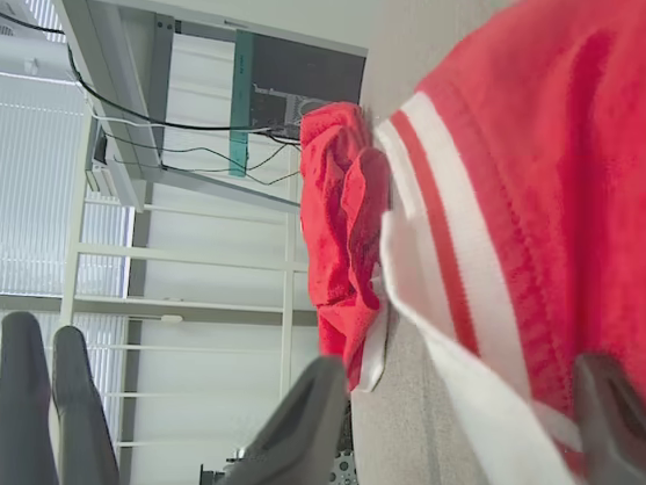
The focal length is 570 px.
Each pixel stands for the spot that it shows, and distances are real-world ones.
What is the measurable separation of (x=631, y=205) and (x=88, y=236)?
259.9cm

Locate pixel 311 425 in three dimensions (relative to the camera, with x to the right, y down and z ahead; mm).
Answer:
(-2, 27, 85)

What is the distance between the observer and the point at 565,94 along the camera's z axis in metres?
0.106

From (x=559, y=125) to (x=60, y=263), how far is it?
8.487 ft

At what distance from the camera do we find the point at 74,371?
0.244 metres

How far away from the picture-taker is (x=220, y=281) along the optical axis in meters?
2.601

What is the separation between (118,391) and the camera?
2434 millimetres

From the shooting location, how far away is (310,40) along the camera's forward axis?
1007 mm

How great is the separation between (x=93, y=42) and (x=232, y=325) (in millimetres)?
1633

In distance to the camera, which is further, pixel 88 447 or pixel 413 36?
pixel 413 36

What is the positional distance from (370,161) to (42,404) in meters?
0.211

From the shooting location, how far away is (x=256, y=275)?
262.7 cm

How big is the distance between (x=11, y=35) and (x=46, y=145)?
1.302 meters

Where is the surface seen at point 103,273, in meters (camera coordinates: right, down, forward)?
(-0.848, 0.136, 2.500)

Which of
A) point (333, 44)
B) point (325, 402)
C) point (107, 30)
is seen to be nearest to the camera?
point (325, 402)

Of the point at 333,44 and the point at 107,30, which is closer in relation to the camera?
the point at 333,44

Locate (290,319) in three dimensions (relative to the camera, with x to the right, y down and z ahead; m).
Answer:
(-0.140, 0.340, 2.563)

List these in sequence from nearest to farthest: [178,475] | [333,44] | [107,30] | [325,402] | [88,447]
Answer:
[325,402], [88,447], [333,44], [107,30], [178,475]

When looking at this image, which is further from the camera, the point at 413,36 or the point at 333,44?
the point at 333,44

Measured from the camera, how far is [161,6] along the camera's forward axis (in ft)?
3.201

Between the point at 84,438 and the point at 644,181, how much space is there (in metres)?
0.226

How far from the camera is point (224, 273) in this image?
2612mm

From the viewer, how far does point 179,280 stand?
257.9cm
